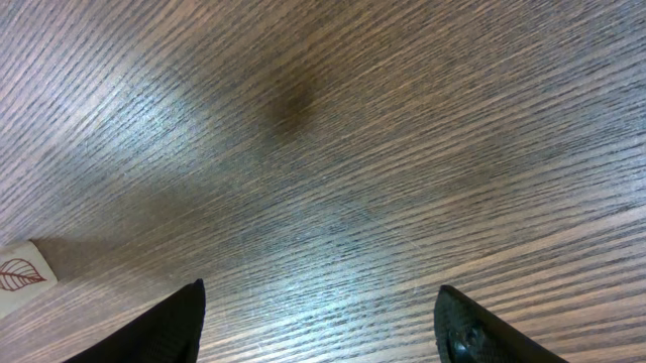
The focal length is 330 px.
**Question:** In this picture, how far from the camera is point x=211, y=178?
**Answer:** It's 13.5 cm away.

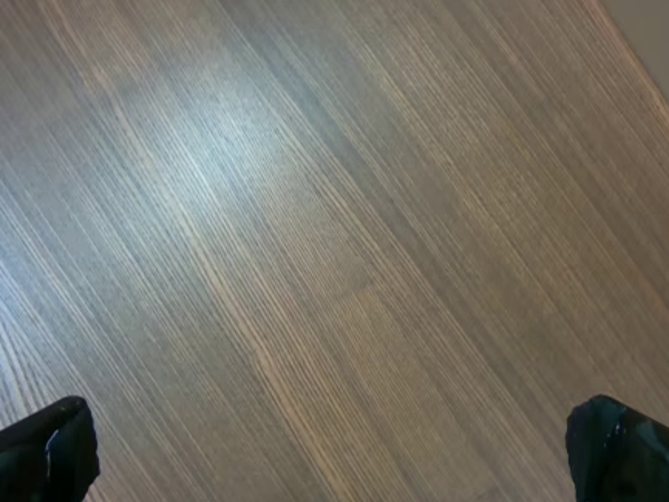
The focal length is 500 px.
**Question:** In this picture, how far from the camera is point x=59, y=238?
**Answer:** It's 33.6 cm away.

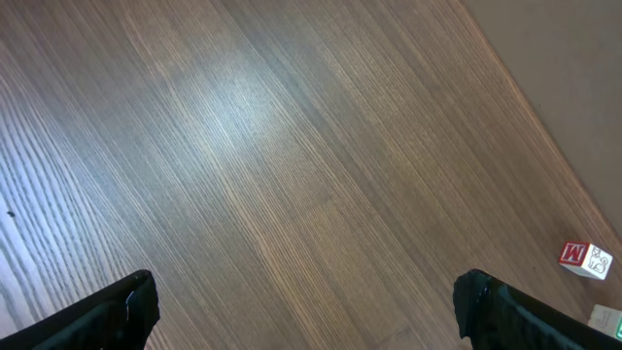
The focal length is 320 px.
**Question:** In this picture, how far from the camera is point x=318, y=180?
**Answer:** It's 35.6 cm away.

